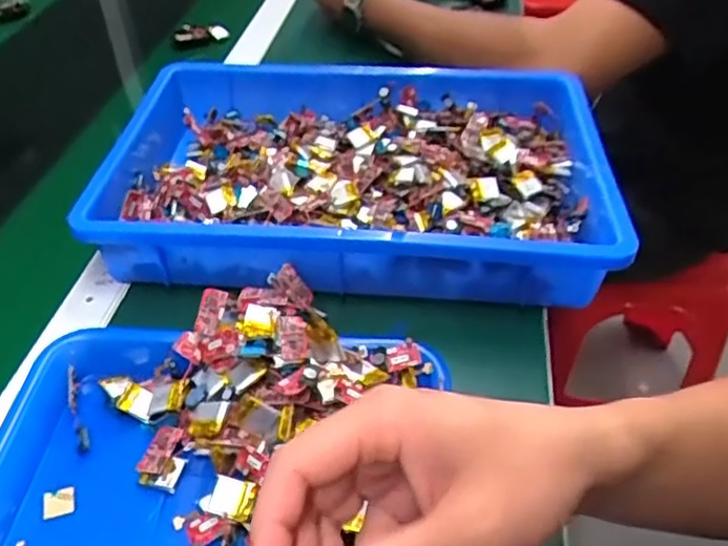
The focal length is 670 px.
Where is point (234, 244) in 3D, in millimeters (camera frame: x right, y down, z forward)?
(-85, -19, 436)

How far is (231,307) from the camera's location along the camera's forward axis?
40.1 cm

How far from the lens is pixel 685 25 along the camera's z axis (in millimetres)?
597

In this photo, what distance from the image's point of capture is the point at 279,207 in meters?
0.491

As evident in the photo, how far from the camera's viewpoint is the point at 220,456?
35.5 centimetres

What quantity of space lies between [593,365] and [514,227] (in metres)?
0.808

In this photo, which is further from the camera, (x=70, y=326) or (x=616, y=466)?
(x=70, y=326)

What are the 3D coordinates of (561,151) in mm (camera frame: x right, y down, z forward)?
(155, -95, 534)

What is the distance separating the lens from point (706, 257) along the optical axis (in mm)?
923

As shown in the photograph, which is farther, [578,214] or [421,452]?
[578,214]

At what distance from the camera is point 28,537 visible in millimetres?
338

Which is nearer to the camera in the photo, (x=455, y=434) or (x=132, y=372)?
(x=455, y=434)

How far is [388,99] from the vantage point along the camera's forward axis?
23.32 inches

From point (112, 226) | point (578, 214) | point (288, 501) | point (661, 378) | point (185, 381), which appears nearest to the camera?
point (288, 501)

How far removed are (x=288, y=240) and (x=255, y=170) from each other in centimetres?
12.0

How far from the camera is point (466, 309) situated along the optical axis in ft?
1.529

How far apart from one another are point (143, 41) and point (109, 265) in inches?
38.99

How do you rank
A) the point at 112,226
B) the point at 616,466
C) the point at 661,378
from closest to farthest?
the point at 616,466
the point at 112,226
the point at 661,378

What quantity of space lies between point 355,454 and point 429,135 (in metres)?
0.370

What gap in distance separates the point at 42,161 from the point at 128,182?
96.8 centimetres

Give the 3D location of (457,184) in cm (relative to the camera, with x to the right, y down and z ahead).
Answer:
(6.9, -6.6, 50.3)

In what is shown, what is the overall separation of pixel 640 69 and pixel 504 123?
15.6 centimetres

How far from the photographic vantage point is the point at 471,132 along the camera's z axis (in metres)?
0.557
